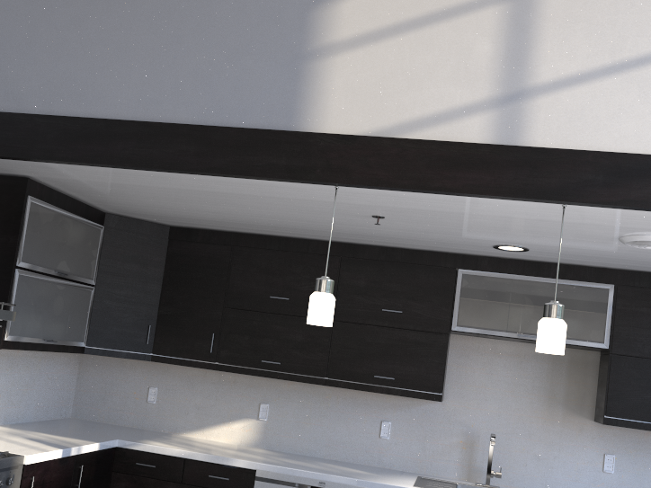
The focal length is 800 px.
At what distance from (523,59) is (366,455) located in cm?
300

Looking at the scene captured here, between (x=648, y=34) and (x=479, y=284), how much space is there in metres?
2.17

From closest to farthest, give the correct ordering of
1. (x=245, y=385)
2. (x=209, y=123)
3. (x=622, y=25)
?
(x=622, y=25), (x=209, y=123), (x=245, y=385)

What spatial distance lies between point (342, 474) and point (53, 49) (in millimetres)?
2763

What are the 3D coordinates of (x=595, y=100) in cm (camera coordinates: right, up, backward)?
(98, 52, -295)

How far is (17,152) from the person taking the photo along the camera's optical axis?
330 cm

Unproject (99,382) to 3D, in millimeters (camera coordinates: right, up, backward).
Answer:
(-1601, -980, -5550)

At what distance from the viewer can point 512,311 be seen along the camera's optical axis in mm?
4820

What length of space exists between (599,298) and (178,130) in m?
2.80

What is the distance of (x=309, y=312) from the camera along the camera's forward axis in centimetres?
307

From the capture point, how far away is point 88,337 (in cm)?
494

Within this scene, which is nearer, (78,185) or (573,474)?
(78,185)

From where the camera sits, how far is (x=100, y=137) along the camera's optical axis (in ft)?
10.7

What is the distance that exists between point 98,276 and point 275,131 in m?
2.34

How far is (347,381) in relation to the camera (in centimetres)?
492

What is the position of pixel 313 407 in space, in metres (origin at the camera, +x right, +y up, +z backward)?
(-0.08, -1.09, -5.27)

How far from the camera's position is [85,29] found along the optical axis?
133 inches

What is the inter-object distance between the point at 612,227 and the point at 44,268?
2.94m

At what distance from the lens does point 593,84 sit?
2964 mm

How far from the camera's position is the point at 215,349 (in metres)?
5.10

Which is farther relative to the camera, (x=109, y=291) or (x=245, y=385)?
(x=245, y=385)

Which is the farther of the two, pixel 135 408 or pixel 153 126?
pixel 135 408

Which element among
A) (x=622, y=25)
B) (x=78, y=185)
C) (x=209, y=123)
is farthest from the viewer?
(x=78, y=185)
